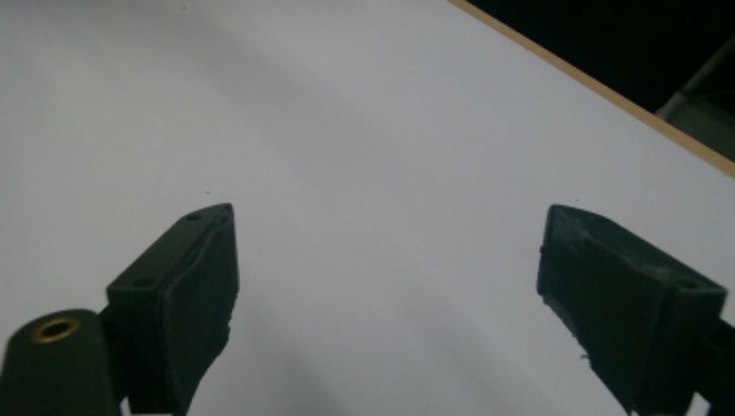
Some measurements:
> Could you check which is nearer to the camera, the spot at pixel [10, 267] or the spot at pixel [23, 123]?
The spot at pixel [10, 267]
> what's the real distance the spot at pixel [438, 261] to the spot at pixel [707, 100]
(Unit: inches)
Roughly 63.1 inches
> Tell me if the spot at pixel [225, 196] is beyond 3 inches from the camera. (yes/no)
Yes
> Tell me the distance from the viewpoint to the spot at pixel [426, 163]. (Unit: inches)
Roughly 9.4 inches
